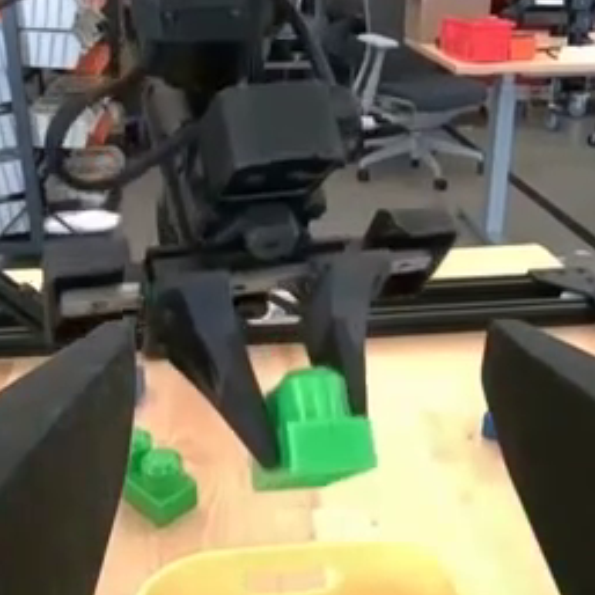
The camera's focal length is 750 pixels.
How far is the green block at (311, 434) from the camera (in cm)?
26.7
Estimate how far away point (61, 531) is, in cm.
7.4
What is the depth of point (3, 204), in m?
2.80
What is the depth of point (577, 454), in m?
0.08
